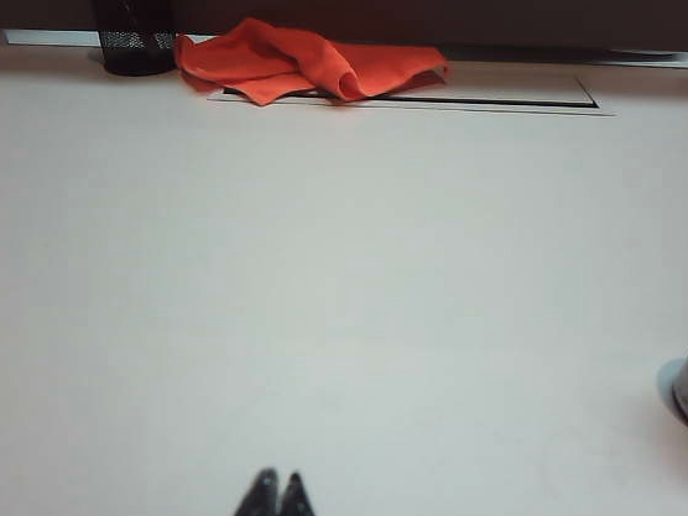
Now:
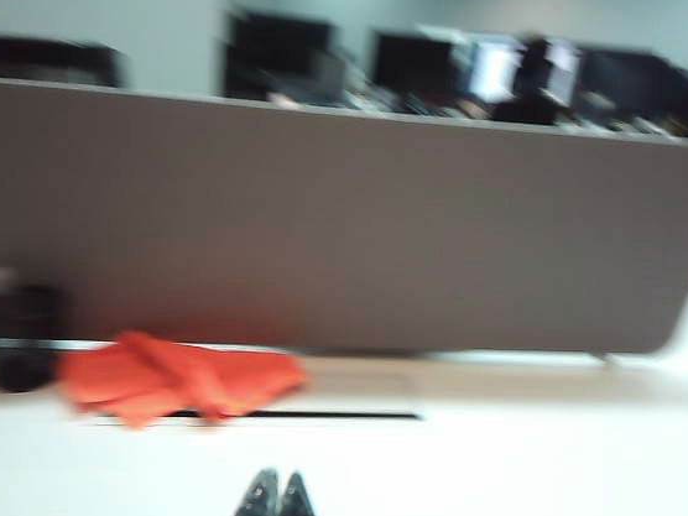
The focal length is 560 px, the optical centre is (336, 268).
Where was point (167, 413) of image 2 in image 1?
[295, 94]
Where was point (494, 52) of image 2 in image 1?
out of view
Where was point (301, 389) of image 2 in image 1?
[447, 81]
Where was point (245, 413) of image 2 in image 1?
[382, 97]
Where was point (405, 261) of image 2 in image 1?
out of view
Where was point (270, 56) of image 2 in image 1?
out of view
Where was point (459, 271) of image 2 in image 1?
out of view
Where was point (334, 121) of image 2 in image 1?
out of view
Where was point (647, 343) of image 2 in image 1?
out of view
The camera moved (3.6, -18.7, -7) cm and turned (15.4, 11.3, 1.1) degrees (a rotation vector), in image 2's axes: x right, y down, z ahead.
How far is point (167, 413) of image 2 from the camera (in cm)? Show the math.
Match in image 1: (295, 94)
Lens distortion: small
With the camera's turn undone = (295, 94) rotated by (-15.4, -11.3, -1.1) degrees = (183, 249)
Shift in y = 249 − 413 = -164 px
Pixels from centre = 249 − 268 = -19 px
Depth = (focal length × move down − pixels from centre × move ahead) ÷ shift = (560 × (-18.7) − (-19) × (-7)) ÷ (-164) = (-10472 − 133) ÷ (-164) = -10605 ÷ (-164) = 64.7 cm
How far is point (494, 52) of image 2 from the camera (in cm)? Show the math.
Match in image 1: out of view, so can't triangulate
Estimated depth ≈ 353.5 cm
